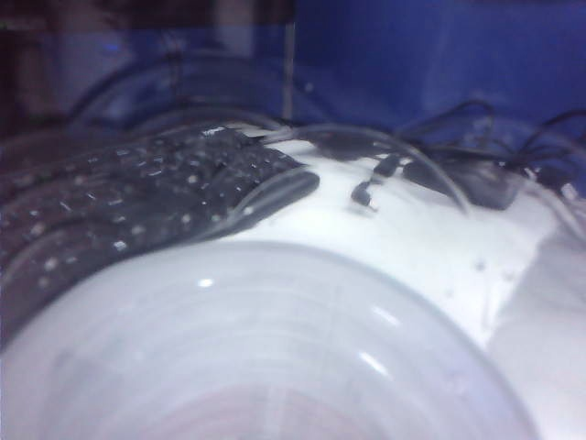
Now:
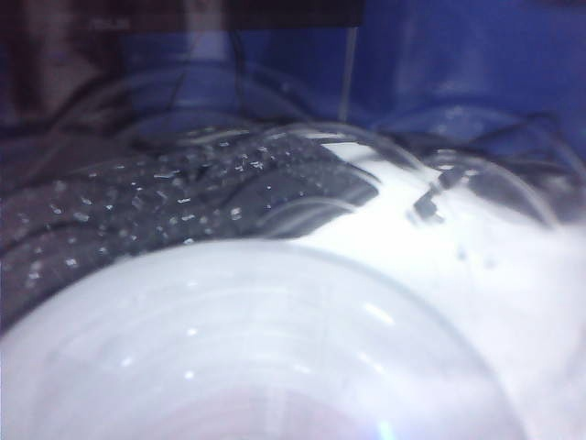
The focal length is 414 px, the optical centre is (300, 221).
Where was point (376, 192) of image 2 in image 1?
[318, 184]
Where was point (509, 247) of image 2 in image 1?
[443, 231]
